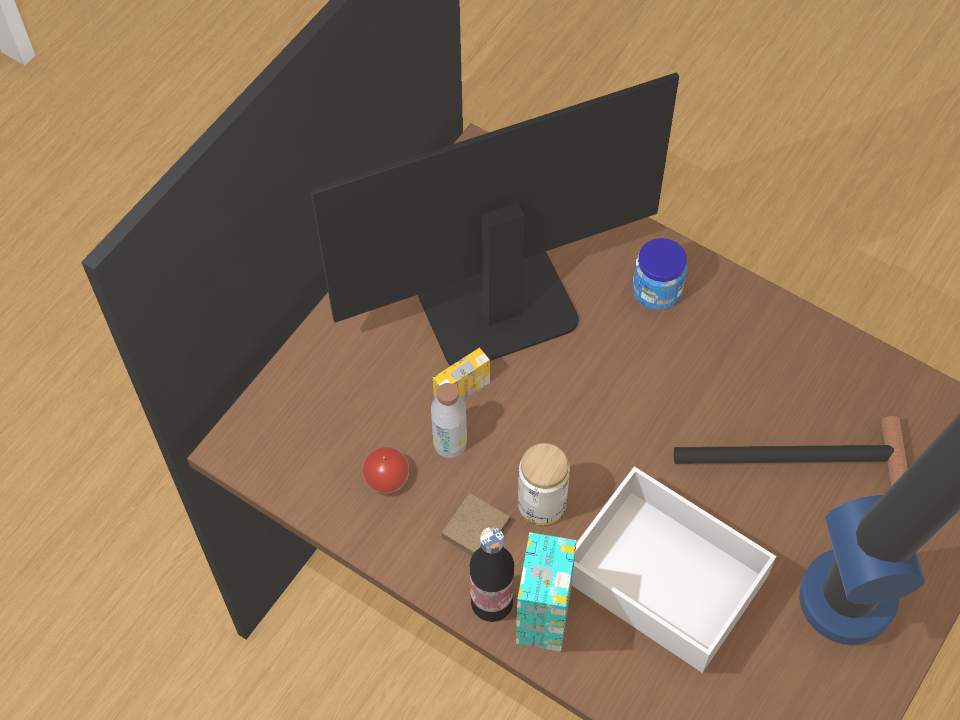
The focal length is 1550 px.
How far would I have to move to get from the box at (545, 591) to the bottle at (492, 577) in a straight line?
Roughly 0.08 meters
Is the spot at pixel (556, 279) farther from the camera than the box at (545, 591), or is it the other way around?
The spot at pixel (556, 279)
Give the depth of the bottle at (492, 577) relative to the camera.
Roughly 2.05 meters
Depth to the jar at (543, 484), please.
Roughly 2.14 meters
Distance of the spot at pixel (940, 450) from the lens?
Roughly 1.79 meters
